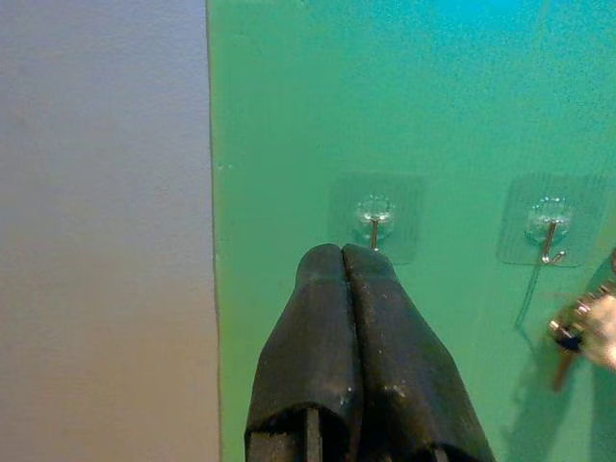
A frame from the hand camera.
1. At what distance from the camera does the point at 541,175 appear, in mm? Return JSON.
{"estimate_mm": 221}
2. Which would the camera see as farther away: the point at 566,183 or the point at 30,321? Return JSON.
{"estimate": "point at 30,321"}
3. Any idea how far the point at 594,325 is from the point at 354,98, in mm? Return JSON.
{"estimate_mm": 180}
